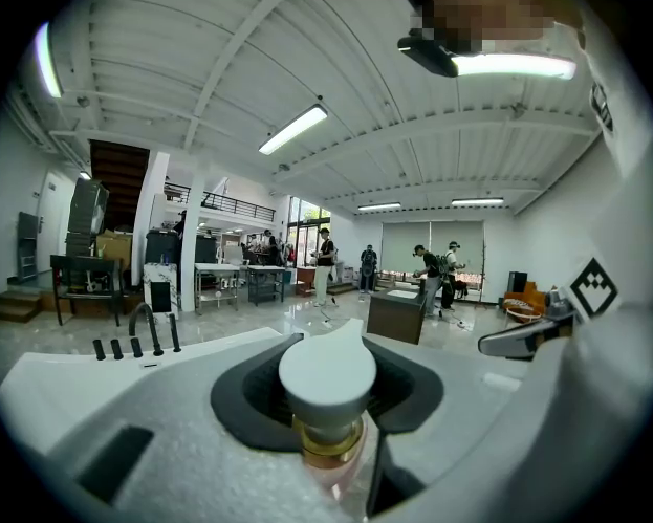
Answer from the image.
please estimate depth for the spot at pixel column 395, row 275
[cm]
504.5 cm
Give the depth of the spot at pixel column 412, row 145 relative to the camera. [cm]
195.8 cm
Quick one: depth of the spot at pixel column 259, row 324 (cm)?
223.0 cm
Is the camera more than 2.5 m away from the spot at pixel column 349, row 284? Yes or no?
Yes
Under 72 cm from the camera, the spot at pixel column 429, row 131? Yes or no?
No
